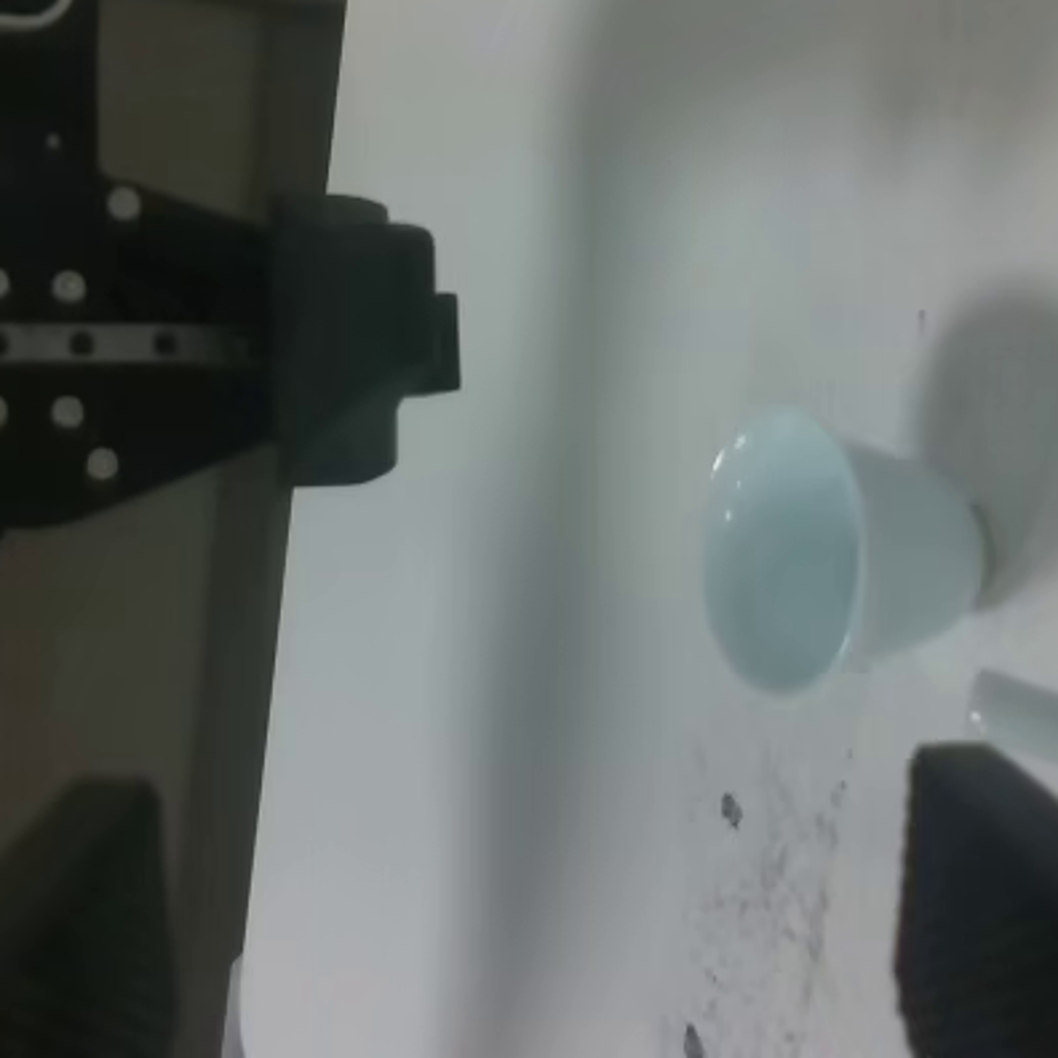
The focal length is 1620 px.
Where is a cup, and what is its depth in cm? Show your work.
Position in the image: (826, 589)
Opposite edges: (780, 409), (876, 655)
Size in pixels = sqrt((876 - 780)**2 + (655 - 409)**2) = 264 px
Real size ~ 5.0 cm
Distance = focal length * real size / size in pixels = 1620 * 5.0 / 264 = 30.7 cm
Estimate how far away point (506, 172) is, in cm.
55.3
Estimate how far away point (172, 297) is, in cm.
27.4
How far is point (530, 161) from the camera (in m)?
0.534
